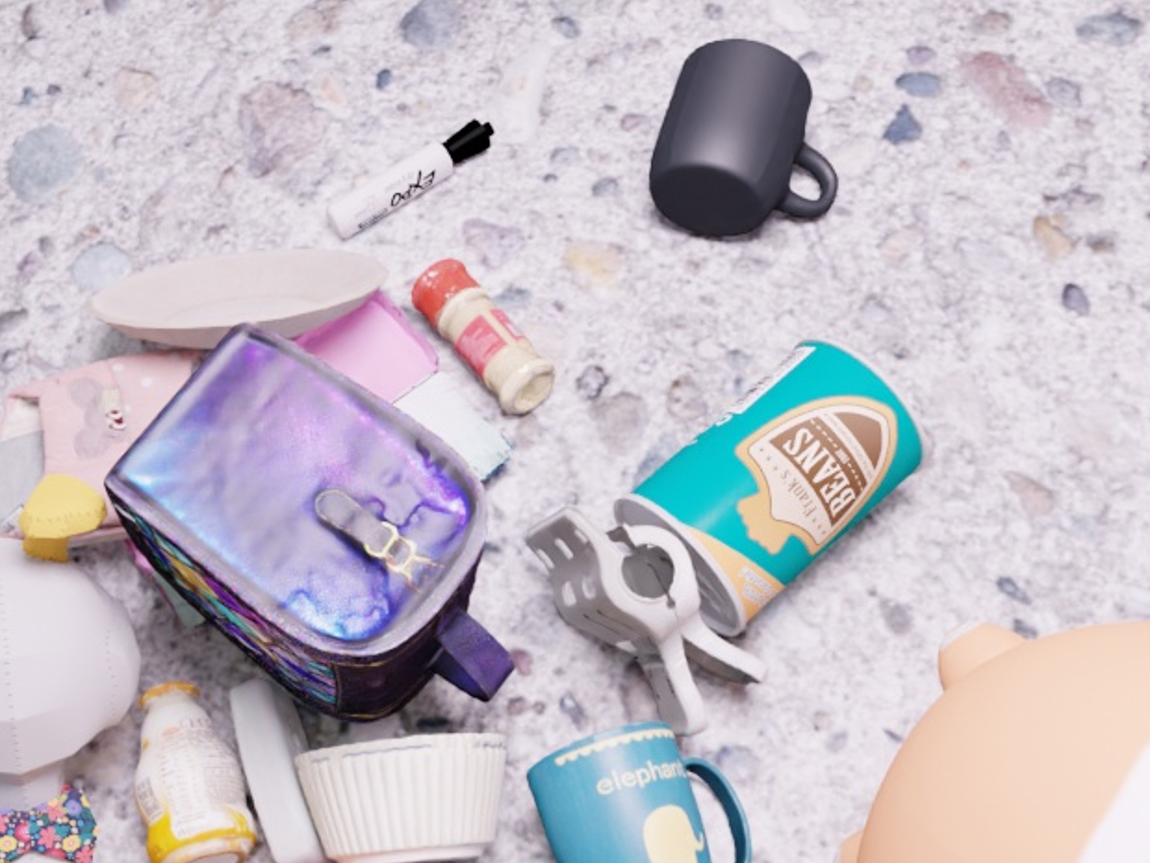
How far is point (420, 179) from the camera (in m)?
1.13
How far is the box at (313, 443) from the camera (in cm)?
105.0
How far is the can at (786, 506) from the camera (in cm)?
95.4
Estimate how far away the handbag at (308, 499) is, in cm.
90.8
